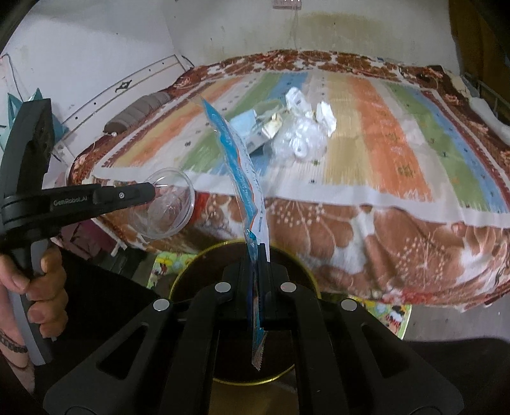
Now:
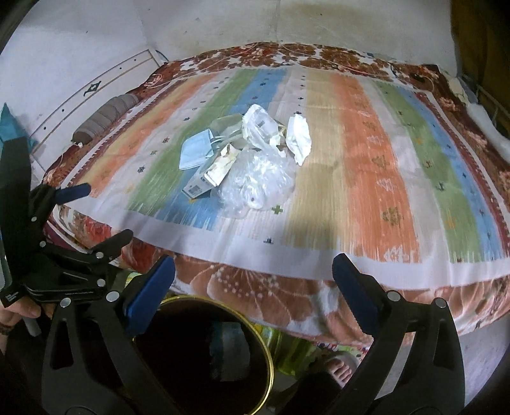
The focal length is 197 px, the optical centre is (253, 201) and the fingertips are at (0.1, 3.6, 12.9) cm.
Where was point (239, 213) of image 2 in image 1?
[287, 162]
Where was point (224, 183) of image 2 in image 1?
[275, 138]
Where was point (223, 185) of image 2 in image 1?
[274, 140]
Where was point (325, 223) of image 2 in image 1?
[354, 171]
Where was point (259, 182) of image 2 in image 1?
[303, 136]
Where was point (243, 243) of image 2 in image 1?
[292, 183]
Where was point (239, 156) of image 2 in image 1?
[284, 122]
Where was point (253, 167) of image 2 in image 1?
[298, 126]
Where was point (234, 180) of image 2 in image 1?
[283, 135]
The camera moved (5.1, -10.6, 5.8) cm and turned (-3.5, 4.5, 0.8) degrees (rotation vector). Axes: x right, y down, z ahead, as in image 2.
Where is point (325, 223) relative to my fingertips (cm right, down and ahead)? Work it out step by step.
Match in image 1: (354, 171)
Lens distortion: too large to triangulate
Depth ~ 25.9 cm
Right of the camera ~ 10.0 cm
Down from the camera ~ 3.1 cm
From the fingertips = (right, down, depth) - fingertips = (10.0, 3.1, 25.9) - (0.1, 3.6, 12.9) = (9.9, -0.5, 13.0) cm
Would closing now pinch that exact spot? no
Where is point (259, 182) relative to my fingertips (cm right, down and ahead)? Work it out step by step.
Match in image 1: (303, 136)
Lens distortion: too large to triangulate
Depth ~ 25.4 cm
Right of the camera = (x - centre x) * depth / focal length = (259 - 253) * 25.4 / 197 = 0.8 cm
Down from the camera = (y - centre y) * depth / focal length = (182 - 201) * 25.4 / 197 = -2.4 cm
From the fingertips = (right, down, depth) - fingertips = (0.8, -2.4, 25.4) - (0.1, 3.6, 12.9) = (0.7, -6.0, 12.5) cm
Would closing now pinch that exact spot? no
